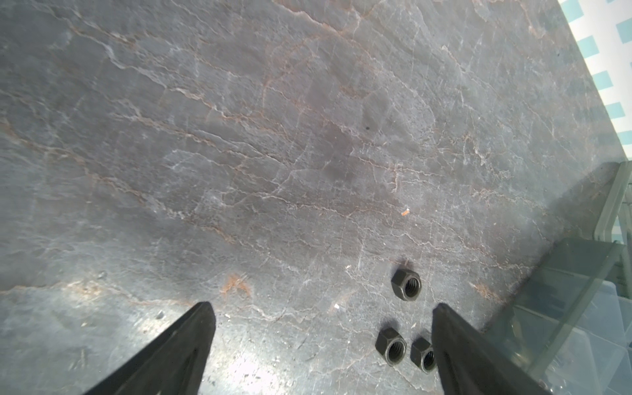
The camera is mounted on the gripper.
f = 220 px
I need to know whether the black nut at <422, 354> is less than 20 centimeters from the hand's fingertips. Yes
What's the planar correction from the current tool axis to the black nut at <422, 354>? Right 8.5 centimeters and down 10.6 centimeters
